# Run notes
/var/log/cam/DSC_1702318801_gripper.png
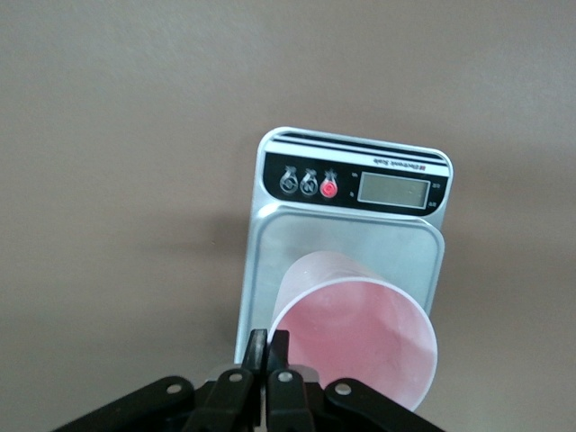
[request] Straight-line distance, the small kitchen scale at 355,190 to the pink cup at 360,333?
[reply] 0.100 m.
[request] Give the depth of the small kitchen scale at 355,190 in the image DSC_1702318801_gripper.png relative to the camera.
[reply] 0.254 m.
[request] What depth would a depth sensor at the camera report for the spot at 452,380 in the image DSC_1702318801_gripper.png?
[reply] 0.330 m.
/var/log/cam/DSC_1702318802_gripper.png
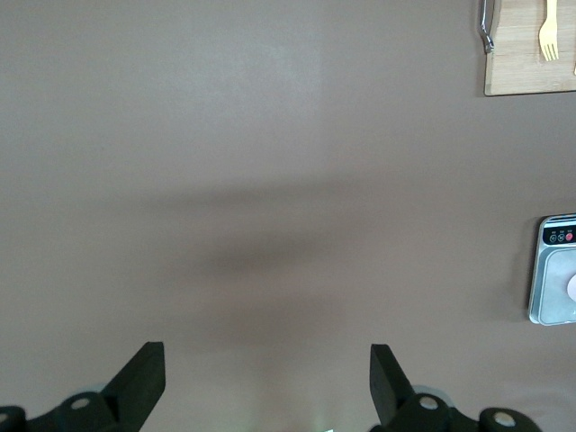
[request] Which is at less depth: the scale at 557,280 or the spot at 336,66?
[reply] The spot at 336,66.
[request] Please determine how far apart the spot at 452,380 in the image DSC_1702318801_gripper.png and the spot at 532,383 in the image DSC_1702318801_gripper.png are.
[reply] 0.089 m.
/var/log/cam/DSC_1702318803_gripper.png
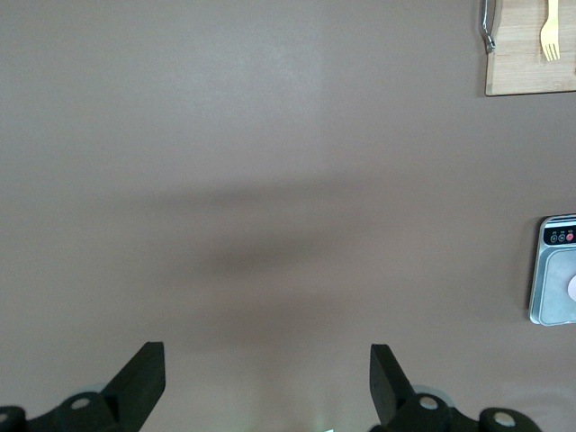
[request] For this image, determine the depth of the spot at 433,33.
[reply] 0.494 m.
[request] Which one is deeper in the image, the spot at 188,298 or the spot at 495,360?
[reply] The spot at 495,360.
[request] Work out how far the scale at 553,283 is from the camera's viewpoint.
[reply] 0.591 m.
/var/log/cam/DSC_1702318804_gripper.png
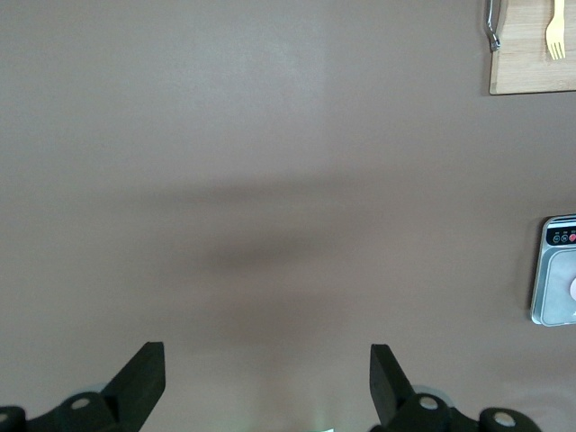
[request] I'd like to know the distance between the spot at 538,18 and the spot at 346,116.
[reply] 0.305 m.
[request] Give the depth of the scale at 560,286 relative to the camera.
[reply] 0.591 m.
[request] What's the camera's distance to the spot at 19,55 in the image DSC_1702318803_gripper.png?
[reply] 0.449 m.
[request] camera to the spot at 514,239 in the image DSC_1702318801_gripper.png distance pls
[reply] 0.303 m.
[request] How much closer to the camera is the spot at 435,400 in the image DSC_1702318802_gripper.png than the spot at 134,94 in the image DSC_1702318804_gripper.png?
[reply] 0.367 m.
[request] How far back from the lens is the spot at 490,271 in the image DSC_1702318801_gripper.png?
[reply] 0.307 m.
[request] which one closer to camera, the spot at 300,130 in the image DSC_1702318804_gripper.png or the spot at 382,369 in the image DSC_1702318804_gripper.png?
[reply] The spot at 382,369 in the image DSC_1702318804_gripper.png.
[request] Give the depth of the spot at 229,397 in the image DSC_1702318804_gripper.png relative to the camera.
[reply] 0.618 m.
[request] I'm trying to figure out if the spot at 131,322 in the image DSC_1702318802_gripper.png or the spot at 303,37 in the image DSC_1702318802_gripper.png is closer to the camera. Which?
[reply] The spot at 303,37 in the image DSC_1702318802_gripper.png.
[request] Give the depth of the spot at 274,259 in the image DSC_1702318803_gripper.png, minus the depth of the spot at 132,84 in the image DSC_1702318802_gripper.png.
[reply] 0.087 m.
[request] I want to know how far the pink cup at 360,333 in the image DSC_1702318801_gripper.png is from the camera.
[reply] 0.212 m.
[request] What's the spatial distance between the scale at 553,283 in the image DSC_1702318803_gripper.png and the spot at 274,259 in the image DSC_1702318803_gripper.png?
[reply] 0.480 m.
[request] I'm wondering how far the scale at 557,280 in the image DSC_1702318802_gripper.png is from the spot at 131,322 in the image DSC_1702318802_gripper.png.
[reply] 0.718 m.
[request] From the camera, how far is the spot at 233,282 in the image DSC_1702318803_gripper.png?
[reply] 0.563 m.
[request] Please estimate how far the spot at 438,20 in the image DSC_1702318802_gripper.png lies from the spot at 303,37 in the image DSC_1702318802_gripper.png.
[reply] 0.195 m.
